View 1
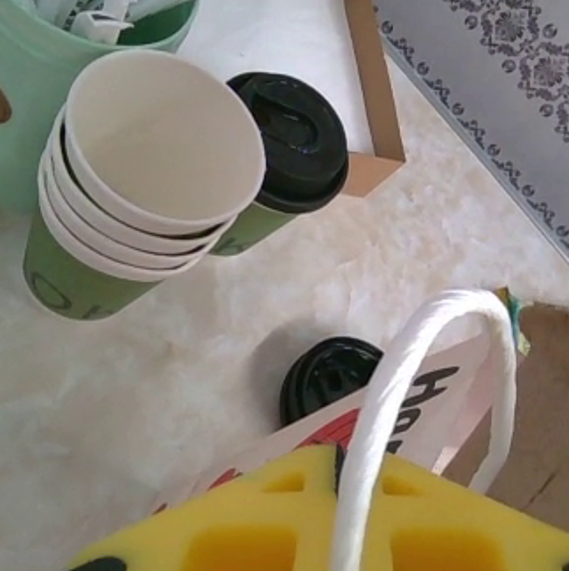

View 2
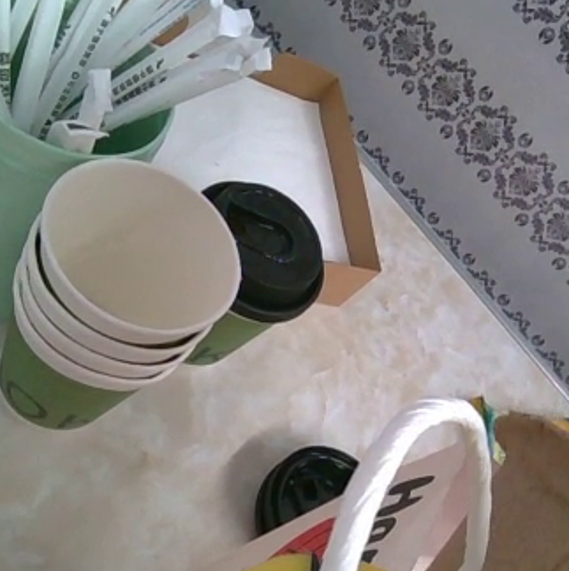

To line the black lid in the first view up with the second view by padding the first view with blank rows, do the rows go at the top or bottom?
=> Top.
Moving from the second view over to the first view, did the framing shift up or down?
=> Down.
